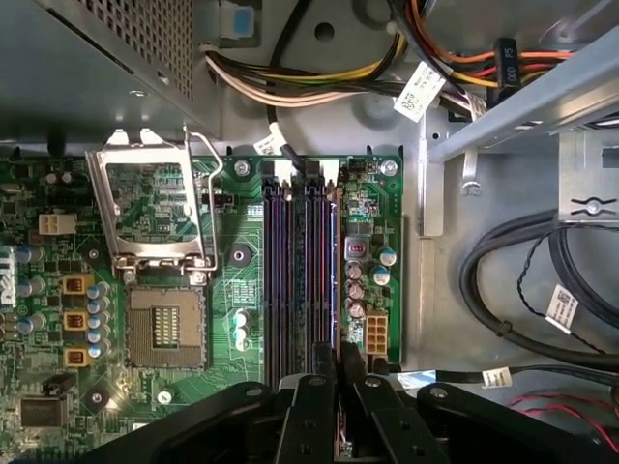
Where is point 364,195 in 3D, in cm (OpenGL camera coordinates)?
(2.6, 2.0, -18.6)

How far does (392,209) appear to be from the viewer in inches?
7.33

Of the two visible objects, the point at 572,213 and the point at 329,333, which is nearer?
the point at 572,213

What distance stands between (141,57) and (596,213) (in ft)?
0.548

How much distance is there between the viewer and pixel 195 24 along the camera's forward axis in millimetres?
161

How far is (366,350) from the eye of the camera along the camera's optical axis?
0.178m

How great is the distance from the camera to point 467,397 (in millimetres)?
104

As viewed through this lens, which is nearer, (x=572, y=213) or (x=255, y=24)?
(x=572, y=213)

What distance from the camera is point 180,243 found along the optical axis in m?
0.185

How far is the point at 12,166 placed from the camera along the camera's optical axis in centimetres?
19.2

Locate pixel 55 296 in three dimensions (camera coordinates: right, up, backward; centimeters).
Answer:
(-13.0, -3.1, -19.4)

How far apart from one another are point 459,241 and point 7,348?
243 mm

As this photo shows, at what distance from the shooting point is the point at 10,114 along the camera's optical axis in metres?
0.150

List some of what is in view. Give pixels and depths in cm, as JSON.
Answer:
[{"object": "drive cage wall", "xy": [542, 87], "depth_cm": 8.7}, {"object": "CPU socket", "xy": [166, 325], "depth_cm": 19.2}]

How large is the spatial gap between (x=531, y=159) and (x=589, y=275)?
6.7 cm

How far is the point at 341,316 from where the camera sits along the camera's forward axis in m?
0.183

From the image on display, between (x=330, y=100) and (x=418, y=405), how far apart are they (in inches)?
5.76

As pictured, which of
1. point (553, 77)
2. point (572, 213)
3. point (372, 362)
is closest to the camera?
point (553, 77)
